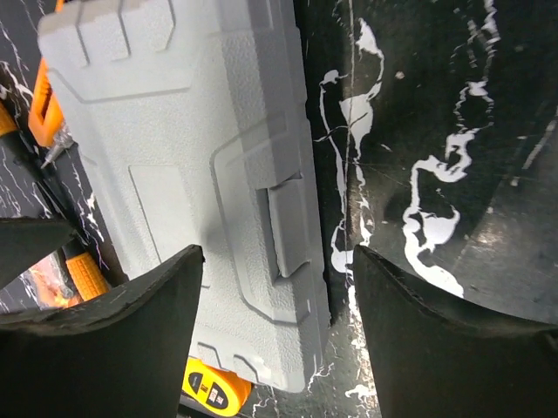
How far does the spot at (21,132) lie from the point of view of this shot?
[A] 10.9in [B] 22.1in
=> [A] 10.9in
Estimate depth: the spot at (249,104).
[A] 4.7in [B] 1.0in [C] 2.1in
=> [A] 4.7in
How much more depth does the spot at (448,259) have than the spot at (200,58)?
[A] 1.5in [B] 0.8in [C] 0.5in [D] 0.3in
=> [A] 1.5in
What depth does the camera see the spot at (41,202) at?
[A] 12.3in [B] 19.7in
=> [A] 12.3in
